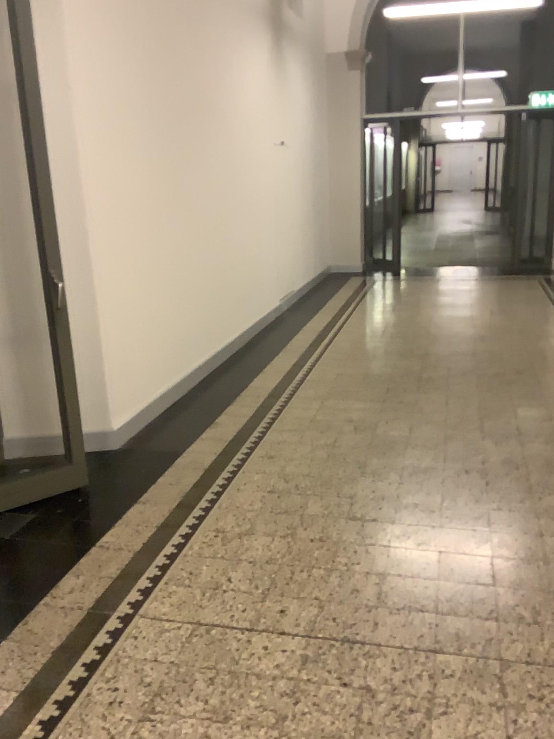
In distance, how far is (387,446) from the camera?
3830 millimetres

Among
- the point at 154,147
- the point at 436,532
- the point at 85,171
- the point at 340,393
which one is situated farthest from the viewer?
the point at 340,393

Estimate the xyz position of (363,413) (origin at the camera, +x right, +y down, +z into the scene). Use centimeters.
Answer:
(54, 27, 433)

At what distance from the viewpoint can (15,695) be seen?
2090 millimetres

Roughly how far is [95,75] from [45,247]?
1095mm

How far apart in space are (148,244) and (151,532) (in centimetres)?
196

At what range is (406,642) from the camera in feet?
7.38

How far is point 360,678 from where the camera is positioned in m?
2.10

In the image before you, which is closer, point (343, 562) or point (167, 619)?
point (167, 619)

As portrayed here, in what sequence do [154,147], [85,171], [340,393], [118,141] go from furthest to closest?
[340,393], [154,147], [118,141], [85,171]

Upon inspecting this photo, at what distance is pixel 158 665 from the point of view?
2.20m

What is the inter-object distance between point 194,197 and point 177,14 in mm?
1196

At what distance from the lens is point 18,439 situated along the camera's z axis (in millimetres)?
3849

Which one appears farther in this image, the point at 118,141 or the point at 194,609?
the point at 118,141

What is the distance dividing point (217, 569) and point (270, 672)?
0.63 m

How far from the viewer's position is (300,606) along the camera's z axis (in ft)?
8.09

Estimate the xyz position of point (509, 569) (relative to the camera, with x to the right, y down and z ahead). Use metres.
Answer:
(0.87, 0.75, 2.62)

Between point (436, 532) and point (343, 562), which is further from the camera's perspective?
point (436, 532)

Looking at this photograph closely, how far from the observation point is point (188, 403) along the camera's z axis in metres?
4.67

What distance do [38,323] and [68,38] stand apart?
1438 millimetres

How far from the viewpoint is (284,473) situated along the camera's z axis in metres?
3.55

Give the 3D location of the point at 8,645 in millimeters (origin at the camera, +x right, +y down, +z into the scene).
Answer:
(-874, 900, 2315)

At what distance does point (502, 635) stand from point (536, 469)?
1379 mm
